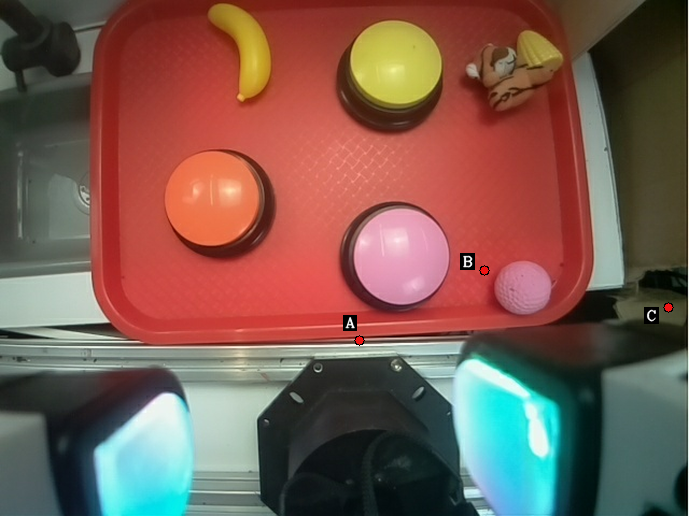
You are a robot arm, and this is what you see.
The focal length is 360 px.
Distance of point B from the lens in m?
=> 0.293 meters.
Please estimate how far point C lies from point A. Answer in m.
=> 0.273 meters.
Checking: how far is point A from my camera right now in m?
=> 0.289 meters.
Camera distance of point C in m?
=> 0.281 meters.
